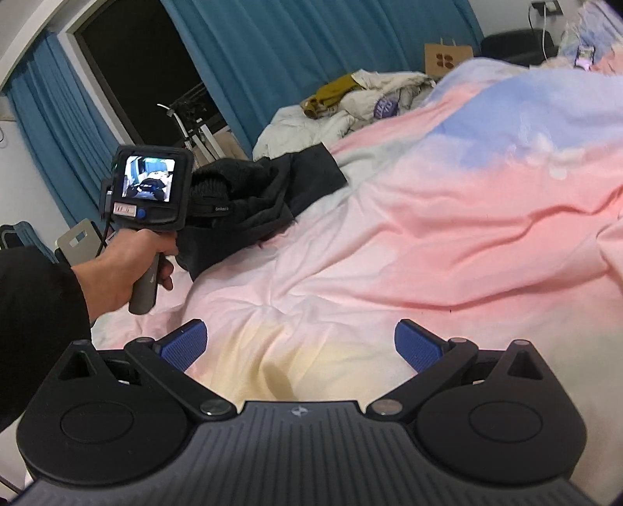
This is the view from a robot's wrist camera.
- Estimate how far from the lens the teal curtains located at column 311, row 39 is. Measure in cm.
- about 133.1 cm
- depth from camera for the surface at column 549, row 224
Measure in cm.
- about 18.6 cm
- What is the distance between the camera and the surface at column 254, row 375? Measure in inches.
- about 8.1 in
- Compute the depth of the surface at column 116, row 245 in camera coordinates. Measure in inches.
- about 12.4 in
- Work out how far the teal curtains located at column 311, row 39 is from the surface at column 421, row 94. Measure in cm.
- about 76.1 cm
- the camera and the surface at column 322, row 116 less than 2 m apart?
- yes
